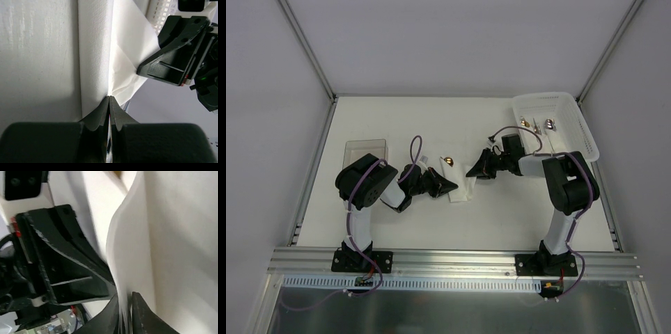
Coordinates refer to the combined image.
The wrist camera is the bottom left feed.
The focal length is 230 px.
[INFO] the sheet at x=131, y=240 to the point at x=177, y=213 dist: 3 cm
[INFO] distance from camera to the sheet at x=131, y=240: 15 cm
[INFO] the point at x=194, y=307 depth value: 15 cm
